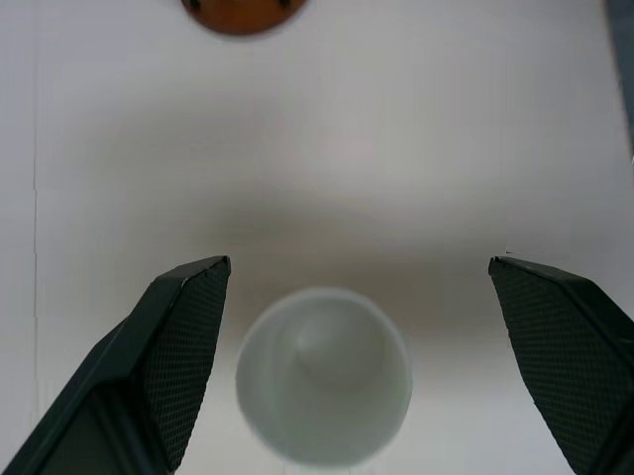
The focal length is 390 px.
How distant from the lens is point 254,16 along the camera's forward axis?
0.830ft

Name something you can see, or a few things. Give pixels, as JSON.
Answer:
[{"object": "cup", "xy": [325, 375]}]

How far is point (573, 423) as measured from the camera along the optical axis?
0.234ft

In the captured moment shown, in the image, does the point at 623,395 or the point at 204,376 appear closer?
the point at 623,395

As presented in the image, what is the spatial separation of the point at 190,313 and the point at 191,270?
0.035 feet

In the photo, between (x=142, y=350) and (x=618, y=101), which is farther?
(x=618, y=101)

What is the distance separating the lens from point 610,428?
0.204ft

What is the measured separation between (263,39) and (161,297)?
0.836 feet

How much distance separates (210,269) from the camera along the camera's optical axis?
8.8cm

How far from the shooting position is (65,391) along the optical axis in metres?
0.057

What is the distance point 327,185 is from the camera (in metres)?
0.265

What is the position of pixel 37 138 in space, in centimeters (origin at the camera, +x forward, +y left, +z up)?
(29.3, 21.4, 7.8)

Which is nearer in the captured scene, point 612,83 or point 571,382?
point 571,382

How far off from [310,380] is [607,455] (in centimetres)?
16.7

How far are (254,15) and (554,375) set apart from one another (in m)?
0.264

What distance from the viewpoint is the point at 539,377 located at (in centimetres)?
8.2

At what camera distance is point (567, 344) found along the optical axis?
0.072m

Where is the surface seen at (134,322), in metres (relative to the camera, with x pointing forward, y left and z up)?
(0.065, 0.031, -0.014)
